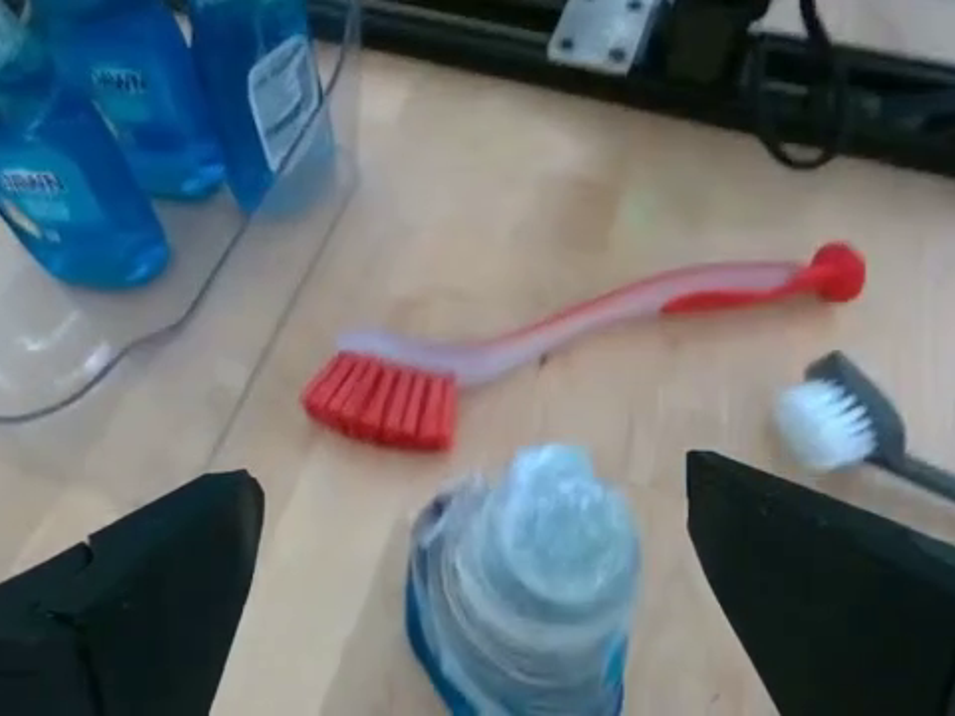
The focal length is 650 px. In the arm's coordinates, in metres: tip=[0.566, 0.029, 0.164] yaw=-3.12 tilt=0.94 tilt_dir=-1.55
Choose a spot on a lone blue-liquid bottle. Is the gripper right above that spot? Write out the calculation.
Lone blue-liquid bottle: at (522, 579)
Spot straight below the gripper: (465, 479)
Error right in the image ≈ 0.008 m
Error up in the image ≈ -0.017 m
Image right, in the arm's axes = (cos(yaw), sin(yaw)) = (cos(-3.12), sin(-3.12)) = (-1.000, -0.022)
Image up, in the arm's axes = (-sin(yaw), cos(yaw)) = (0.022, -1.000)
Move = error right · image right + error up · image up = 0.008 · (-1.000, -0.022) + (-0.017) · (0.022, -1.000) = (-0.008, 0.017) m
New position = tip + move = (0.566, 0.029) + (-0.008, 0.017) = (0.558, 0.046) m
Distance to move = √((-0.008)² + 0.017²) = 0.019 m
Lined up (within 0.02 m)? 0.019 < 0.02, so yes
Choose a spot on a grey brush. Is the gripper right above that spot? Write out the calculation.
Grey brush: at (840, 422)
Spot straight below the gripper: (465, 479)
Error right in the image ≈ 0.159 m
Error up in the image ≈ 0.075 m
Image right, in the arm's axes = (cos(yaw), sin(yaw)) = (cos(-3.12), sin(-3.12)) = (-1.000, -0.022)
Image up, in the arm's axes = (-sin(yaw), cos(yaw)) = (0.022, -1.000)
Move = error right · image right + error up · image up = 0.159 · (-1.000, -0.022) + 0.075 · (0.022, -1.000) = (-0.157, -0.078) m
New position = tip + move = (0.566, 0.029) + (-0.157, -0.078) = (0.409, -0.049) m
Distance to move = √((-0.157)² + (-0.078)²) = 0.175 m
Lined up (within 0.02 m)? 0.175 ≥ 0.02, so no
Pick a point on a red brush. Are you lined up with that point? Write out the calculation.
Red brush: at (562, 339)
Spot straight below the gripper: (465, 479)
Error right in the image ≈ 0.062 m
Error up in the image ≈ 0.132 m
Image right, in the arm's axes = (cos(yaw), sin(yaw)) = (cos(-3.12), sin(-3.12)) = (-1.000, -0.022)
Image up, in the arm's axes = (-sin(yaw), cos(yaw)) = (0.022, -1.000)
Move = error right · image right + error up · image up = 0.062 · (-1.000, -0.022) + 0.132 · (0.022, -1.000) = (-0.059, -0.133) m
New position = tip + move = (0.566, 0.029) + (-0.059, -0.133) = (0.507, -0.104) m
Distance to move = √((-0.059)² + (-0.133)²) = 0.145 m
Lined up (within 0.02 m)? 0.145 ≥ 0.02, so no
